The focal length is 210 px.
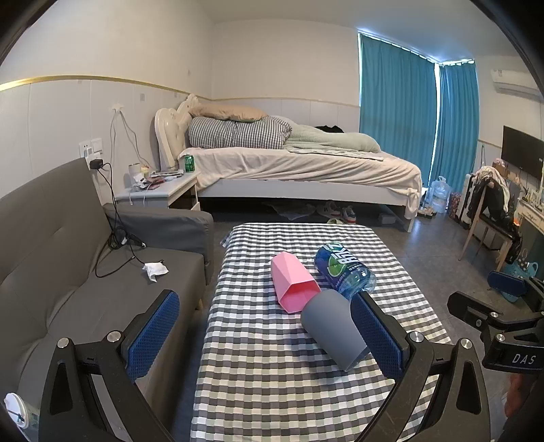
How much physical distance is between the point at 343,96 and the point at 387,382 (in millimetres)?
3216

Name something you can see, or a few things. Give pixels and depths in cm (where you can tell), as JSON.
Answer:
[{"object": "checked table", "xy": [272, 374], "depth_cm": 21.9}, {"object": "blue plastic bottle", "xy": [345, 270], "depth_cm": 30.7}, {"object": "grey cup", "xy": [335, 328], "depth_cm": 21.9}, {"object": "grey sofa", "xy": [68, 258]}, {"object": "pink faceted cup", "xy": [292, 284], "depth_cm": 28.7}, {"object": "bed", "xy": [289, 167], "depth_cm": 143.8}]

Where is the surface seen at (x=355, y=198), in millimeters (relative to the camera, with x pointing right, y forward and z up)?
(695, 1484, 265)

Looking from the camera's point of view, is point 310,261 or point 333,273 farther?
point 310,261

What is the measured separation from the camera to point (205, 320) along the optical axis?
2.511ft

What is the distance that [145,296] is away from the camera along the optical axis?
571 millimetres

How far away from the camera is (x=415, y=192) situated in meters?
1.380

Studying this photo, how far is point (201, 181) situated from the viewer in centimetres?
145.8

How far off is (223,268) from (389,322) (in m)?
0.363

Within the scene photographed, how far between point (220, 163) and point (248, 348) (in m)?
1.399

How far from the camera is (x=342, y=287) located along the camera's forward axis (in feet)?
0.995

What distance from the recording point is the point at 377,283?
0.363 m

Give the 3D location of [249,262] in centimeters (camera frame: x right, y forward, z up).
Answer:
(-3.0, 42.5, -6.0)

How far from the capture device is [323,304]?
0.810ft

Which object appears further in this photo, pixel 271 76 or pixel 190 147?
pixel 271 76

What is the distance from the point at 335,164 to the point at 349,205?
1.771 ft

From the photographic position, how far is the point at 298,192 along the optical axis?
1496 millimetres

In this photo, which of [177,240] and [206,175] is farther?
[206,175]
